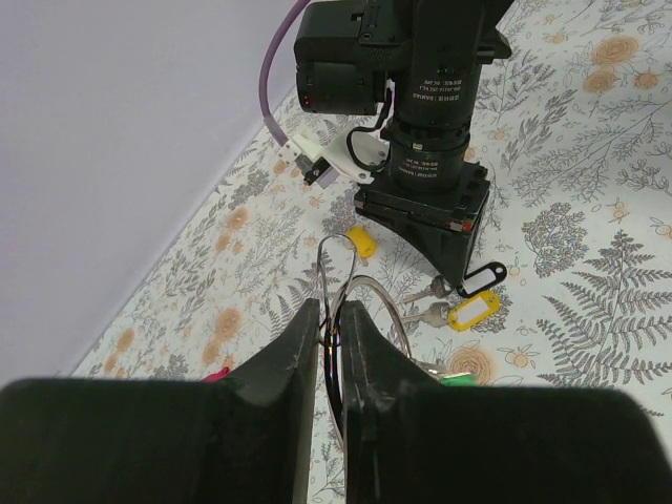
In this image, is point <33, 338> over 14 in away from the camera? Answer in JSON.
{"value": true}
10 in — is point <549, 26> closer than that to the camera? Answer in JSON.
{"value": false}
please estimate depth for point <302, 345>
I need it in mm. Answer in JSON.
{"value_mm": 97}
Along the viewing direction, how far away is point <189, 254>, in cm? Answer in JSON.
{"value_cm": 65}
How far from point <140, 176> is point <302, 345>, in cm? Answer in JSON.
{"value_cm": 64}
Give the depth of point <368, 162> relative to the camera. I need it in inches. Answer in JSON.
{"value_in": 13}
